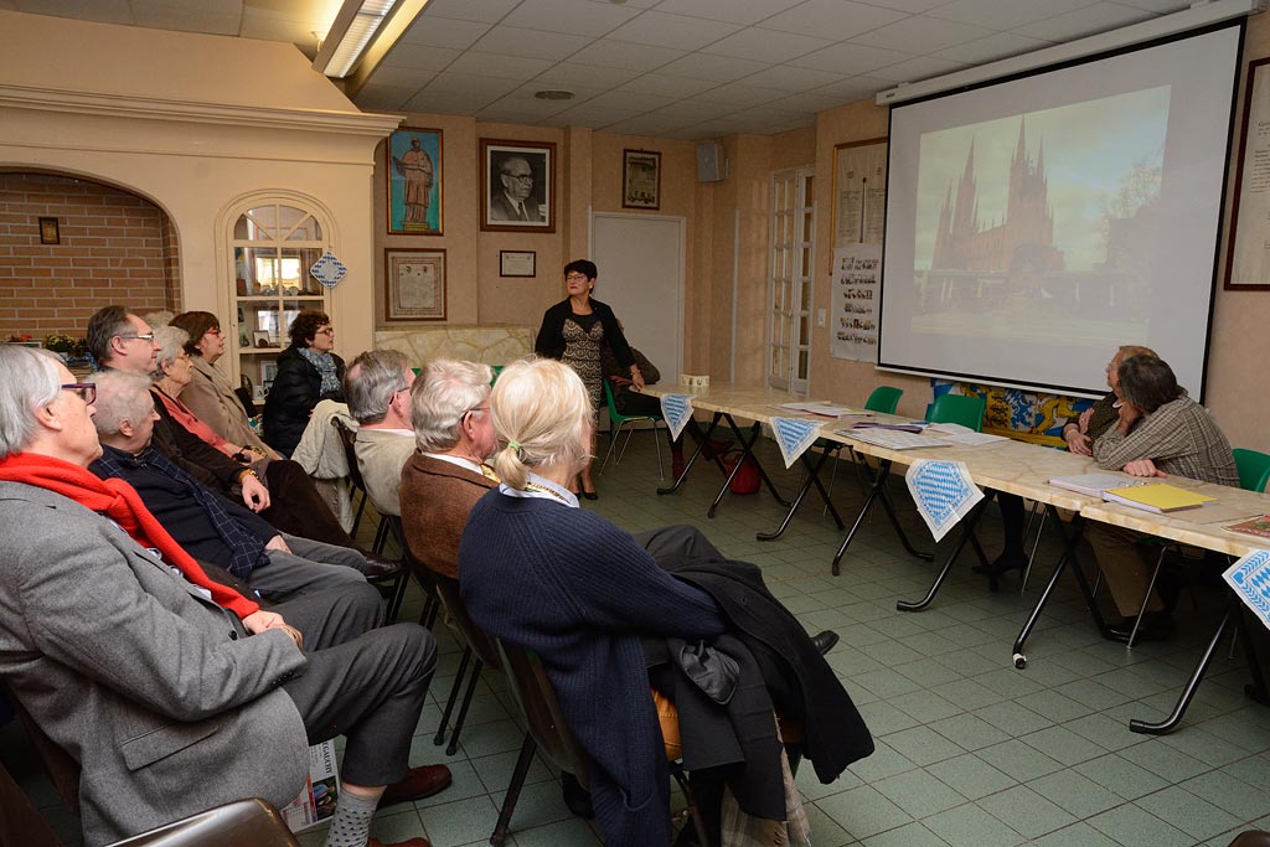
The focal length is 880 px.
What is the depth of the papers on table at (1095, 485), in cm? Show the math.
Opposite edges: (1049, 483), (1143, 483)
Physical size ≈ 36.6 cm
Apparent size = 1143 - 1049 = 94 px
Depth = focal length × physical size / apparent size = 880 × 36.6 / 94 = 342.6 cm
